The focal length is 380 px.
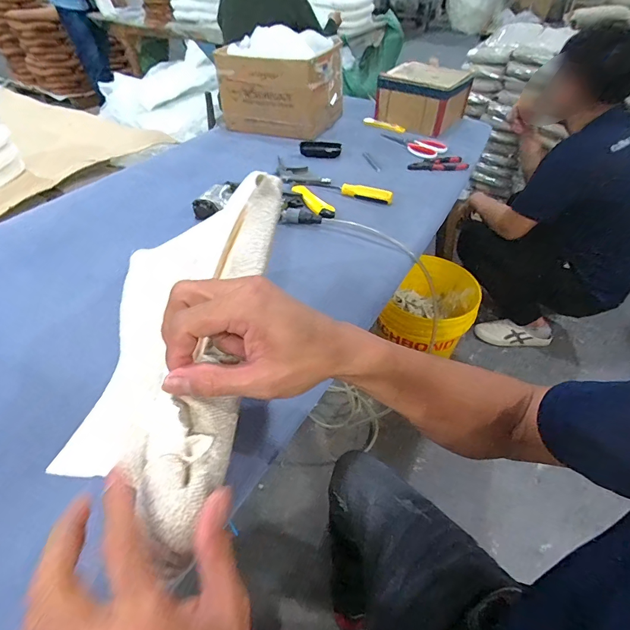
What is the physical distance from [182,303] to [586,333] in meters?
1.733

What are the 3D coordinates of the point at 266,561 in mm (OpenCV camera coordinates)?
(-128, 653, 1007)

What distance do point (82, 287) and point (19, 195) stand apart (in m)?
0.793

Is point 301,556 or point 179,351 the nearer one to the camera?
point 179,351

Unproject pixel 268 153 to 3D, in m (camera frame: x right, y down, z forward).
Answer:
(-0.124, -0.428, 1.009)

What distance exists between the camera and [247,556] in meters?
1.015

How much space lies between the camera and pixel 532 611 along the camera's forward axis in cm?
45.4

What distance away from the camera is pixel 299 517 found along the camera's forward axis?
1.076 metres

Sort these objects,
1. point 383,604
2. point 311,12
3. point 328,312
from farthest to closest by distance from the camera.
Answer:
point 311,12 → point 328,312 → point 383,604

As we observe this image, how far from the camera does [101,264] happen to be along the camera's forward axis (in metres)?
0.683

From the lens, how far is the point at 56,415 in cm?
46.0

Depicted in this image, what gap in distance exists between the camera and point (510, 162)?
5.540ft

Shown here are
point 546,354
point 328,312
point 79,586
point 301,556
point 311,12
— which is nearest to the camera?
point 79,586

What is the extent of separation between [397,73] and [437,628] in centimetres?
125.8

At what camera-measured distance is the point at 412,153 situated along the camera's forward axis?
1020mm

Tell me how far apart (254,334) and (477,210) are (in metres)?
1.368

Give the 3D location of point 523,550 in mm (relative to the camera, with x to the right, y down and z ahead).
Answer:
(554, 626, 1012)

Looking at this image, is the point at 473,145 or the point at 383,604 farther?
the point at 473,145

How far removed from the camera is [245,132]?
1.132 metres

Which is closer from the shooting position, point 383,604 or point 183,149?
point 383,604

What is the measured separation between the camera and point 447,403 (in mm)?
316

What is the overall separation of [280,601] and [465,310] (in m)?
0.977

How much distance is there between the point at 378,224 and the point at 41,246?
65.4 cm
